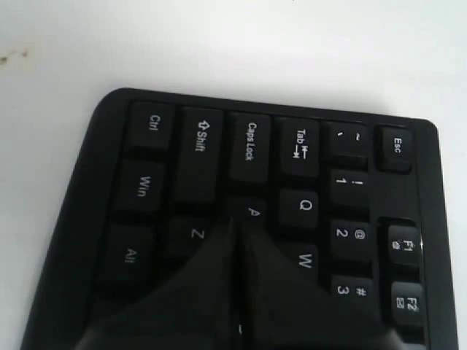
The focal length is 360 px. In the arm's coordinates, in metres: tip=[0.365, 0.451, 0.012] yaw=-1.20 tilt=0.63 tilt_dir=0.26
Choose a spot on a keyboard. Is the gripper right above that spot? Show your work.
Keyboard: pixel (341, 186)
Spot straight below the gripper: (231, 260)
Gap right in the image ≈ 0.038 m
Gap up in the image ≈ 0.027 m
Image right, in the arm's axes = (cos(yaw), sin(yaw)) = (cos(-1.20), sin(-1.20)) = (0.362, -0.932)
Image up, in the arm's axes = (-sin(yaw), cos(yaw)) = (0.932, 0.362)
Move = gap right * image right + gap up * image up = 0.038 * (0.362, -0.932) + 0.027 * (0.932, 0.362) = (0.039, -0.026) m
Target = tip + move = (0.365, 0.451) + (0.039, -0.026) = (0.404, 0.425) m
Length of the move = sqrt(0.039^2 + (-0.026)^2) = 0.047 m
Lined up (within 0.02 m)? 0.047 >= 0.02, so no
